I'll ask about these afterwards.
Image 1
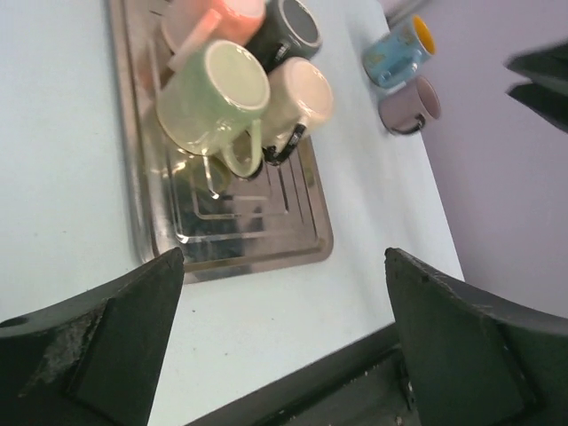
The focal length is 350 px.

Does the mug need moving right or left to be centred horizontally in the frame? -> left
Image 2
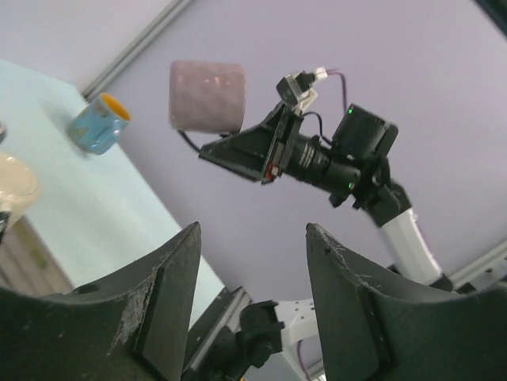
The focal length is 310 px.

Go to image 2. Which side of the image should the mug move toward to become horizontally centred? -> right
